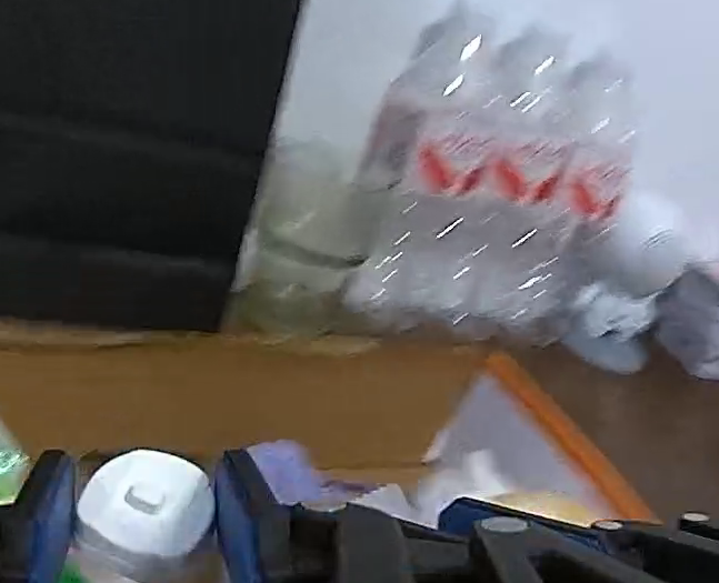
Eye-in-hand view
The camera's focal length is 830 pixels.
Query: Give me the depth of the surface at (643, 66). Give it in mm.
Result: ~627mm
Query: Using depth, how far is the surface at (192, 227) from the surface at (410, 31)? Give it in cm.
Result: ~22cm
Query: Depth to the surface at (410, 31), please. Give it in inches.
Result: ~21in
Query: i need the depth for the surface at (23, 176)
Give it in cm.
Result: ~38cm
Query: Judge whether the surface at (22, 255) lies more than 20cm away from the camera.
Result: yes
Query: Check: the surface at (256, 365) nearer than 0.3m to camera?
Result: no
